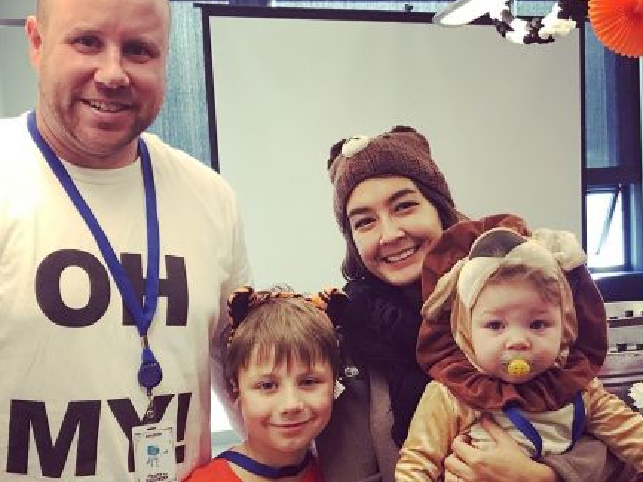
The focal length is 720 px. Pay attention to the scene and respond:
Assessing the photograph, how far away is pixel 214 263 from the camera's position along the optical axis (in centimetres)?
136

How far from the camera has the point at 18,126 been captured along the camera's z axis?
1.31 metres

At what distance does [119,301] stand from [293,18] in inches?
108

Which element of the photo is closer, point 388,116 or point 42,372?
point 42,372

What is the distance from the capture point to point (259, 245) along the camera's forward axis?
368cm

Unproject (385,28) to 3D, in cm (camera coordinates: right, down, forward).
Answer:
(34, -114, 385)

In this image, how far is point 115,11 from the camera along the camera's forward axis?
118 centimetres

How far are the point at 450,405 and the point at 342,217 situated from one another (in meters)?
0.46

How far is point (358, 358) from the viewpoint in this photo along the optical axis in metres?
1.34

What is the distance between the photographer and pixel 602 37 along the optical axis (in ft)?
7.07

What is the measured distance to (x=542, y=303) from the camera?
3.80 ft

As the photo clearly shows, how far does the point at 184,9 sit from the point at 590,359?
3594 mm

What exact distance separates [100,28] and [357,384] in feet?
2.52

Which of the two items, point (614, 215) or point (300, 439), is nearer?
point (300, 439)

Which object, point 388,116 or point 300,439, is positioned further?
point 388,116

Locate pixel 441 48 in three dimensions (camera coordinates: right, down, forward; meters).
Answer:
(0.67, -1.07, 4.00)

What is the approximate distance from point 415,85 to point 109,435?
3.13 meters

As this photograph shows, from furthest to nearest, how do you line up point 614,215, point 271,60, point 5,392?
1. point 614,215
2. point 271,60
3. point 5,392

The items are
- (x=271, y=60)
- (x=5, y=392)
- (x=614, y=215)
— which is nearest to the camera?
(x=5, y=392)

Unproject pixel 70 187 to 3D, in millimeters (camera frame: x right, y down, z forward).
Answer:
(-437, -93, 1246)

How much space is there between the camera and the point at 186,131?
4258 millimetres

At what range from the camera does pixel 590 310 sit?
1242 millimetres

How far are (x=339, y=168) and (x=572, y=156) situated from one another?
3130 millimetres
